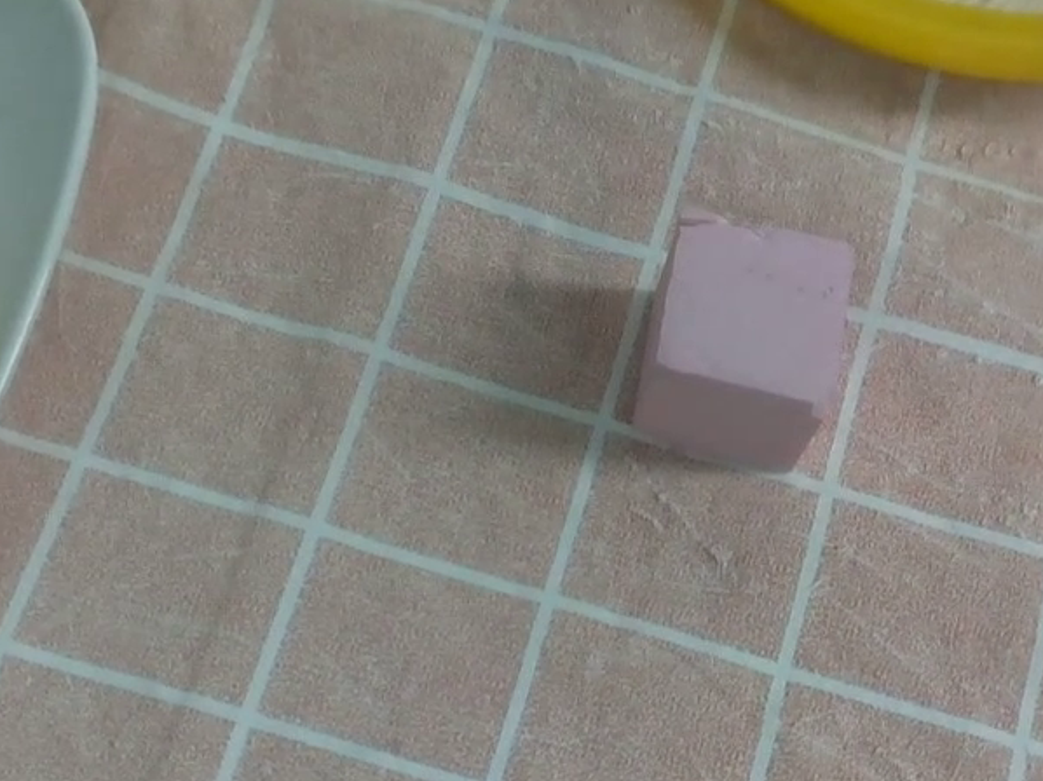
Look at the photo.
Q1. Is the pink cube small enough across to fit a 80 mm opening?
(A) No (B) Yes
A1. (B) Yes

